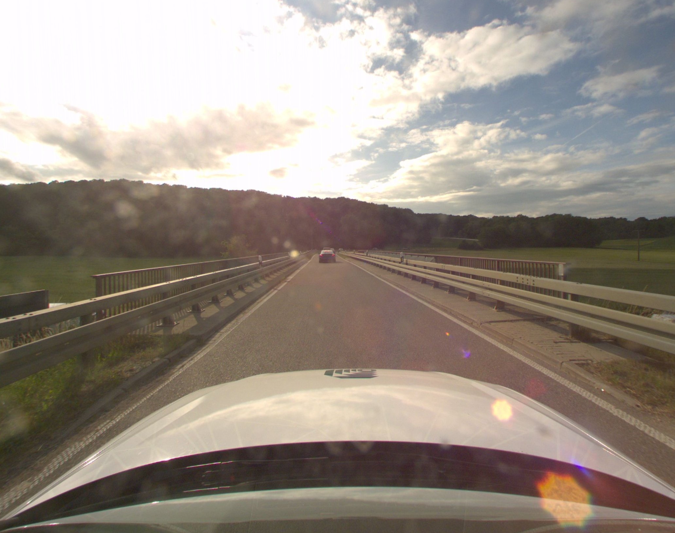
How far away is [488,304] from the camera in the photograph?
6.92 m

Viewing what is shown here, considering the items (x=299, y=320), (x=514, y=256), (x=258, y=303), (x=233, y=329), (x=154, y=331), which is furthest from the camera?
(x=258, y=303)

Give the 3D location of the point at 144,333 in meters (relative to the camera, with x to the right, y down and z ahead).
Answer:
(-3.28, 1.13, 5.59)

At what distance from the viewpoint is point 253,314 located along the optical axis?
24.0ft

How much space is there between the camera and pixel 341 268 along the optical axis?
69.5 ft

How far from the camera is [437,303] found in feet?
25.6

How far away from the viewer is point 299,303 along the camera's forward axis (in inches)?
331

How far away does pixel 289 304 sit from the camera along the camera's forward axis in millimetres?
8292

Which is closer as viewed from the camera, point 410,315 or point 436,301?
point 410,315

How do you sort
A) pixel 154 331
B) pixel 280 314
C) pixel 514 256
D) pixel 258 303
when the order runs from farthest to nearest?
pixel 258 303
pixel 514 256
pixel 280 314
pixel 154 331

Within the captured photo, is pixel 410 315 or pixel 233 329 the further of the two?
pixel 410 315

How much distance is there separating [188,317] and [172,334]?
111 cm

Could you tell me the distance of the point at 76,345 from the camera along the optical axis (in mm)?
3665

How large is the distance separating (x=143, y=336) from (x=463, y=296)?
22.9 ft

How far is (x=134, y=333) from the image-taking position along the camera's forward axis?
5562 millimetres

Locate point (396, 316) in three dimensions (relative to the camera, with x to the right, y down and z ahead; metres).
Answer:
(1.26, 1.03, 6.72)

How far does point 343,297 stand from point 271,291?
2928mm

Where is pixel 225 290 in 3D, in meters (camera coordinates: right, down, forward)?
(-3.54, 0.77, 10.24)

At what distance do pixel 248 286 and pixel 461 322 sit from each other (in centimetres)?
791

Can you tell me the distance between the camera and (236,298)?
356 inches

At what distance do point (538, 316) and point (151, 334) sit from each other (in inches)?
271

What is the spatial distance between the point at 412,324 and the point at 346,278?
921 cm

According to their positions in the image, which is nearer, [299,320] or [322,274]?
[299,320]
